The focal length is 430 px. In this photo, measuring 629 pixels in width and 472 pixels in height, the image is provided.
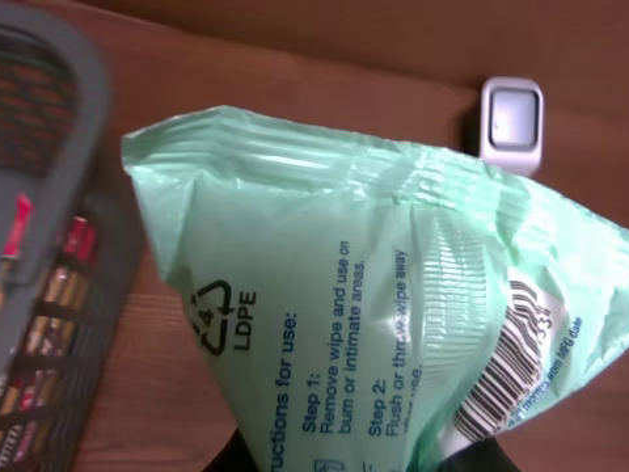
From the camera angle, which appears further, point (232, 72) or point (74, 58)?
point (232, 72)

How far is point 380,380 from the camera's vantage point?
0.07 meters

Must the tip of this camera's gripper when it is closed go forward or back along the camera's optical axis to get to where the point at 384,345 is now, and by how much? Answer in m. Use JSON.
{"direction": "back", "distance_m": 0.025}

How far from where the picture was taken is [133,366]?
0.50 meters

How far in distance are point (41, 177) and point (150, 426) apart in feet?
1.00

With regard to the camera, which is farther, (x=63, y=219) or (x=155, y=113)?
(x=155, y=113)

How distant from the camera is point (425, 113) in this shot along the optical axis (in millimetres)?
632

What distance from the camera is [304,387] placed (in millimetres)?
70

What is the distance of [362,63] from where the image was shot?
0.65 m

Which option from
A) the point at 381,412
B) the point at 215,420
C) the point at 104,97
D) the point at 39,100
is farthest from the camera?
the point at 215,420

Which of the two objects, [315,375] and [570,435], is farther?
[570,435]

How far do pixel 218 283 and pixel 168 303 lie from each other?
1.564ft

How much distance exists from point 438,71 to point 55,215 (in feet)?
1.85

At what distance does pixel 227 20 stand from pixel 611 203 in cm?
63.6

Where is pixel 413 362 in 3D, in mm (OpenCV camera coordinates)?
(17, 21, 70)

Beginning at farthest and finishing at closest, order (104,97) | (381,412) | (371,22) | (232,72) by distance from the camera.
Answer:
1. (232,72)
2. (371,22)
3. (104,97)
4. (381,412)

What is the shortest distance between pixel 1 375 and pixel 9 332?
22mm

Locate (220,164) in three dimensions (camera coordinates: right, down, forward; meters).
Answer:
(-0.018, -0.014, 0.086)

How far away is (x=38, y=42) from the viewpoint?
29.4 centimetres

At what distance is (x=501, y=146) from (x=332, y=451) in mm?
562

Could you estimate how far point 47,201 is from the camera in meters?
0.26

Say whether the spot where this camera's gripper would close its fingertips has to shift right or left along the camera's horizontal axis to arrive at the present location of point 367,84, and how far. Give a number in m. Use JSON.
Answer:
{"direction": "right", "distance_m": 0.074}

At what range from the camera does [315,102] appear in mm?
621

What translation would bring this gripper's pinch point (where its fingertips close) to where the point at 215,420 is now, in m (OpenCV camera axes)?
(-0.118, 0.173, 0.393)

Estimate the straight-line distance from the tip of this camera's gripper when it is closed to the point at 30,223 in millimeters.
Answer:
233

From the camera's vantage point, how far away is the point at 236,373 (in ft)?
0.24

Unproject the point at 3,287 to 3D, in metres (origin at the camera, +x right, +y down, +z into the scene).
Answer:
(-0.170, 0.028, 0.247)
